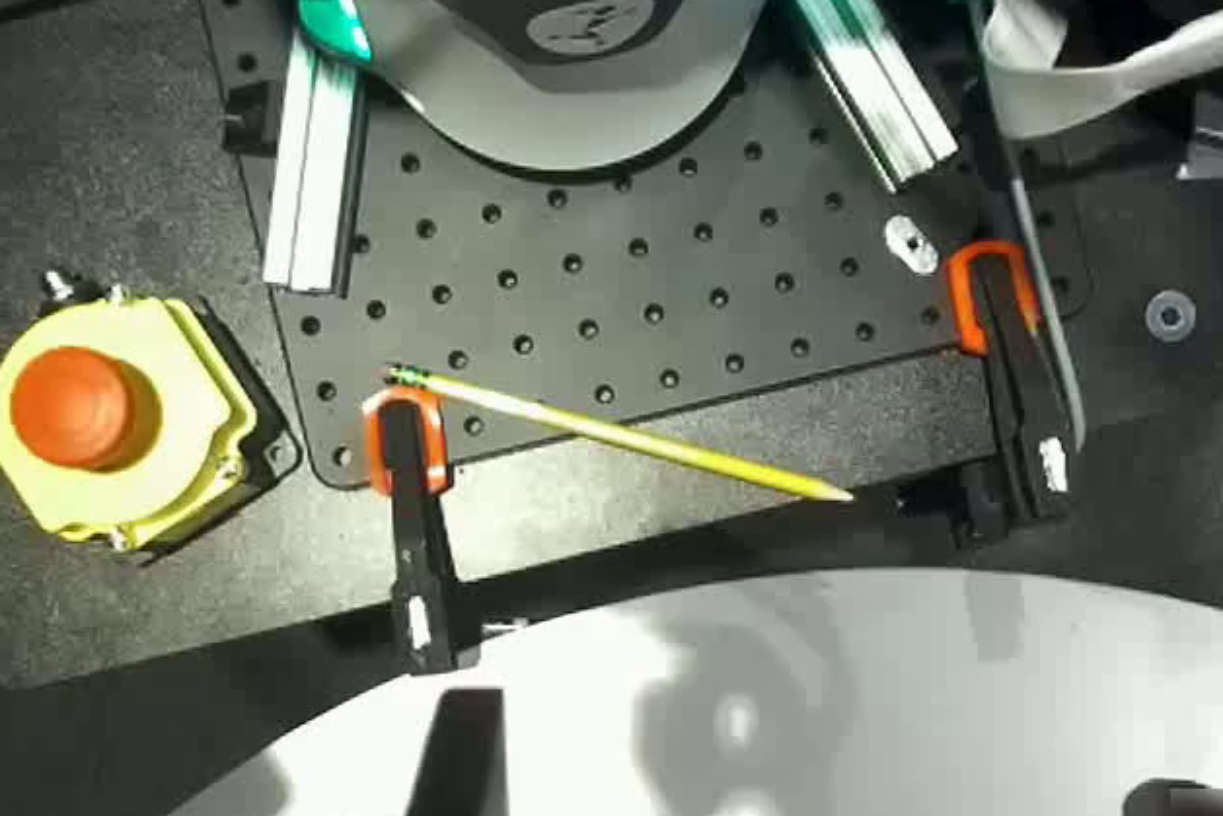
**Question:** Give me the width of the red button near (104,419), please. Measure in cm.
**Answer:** approx. 4.1 centimeters

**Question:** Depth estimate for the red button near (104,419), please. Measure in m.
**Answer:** approx. 0.458 meters

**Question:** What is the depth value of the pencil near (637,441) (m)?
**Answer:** approx. 0.535 meters

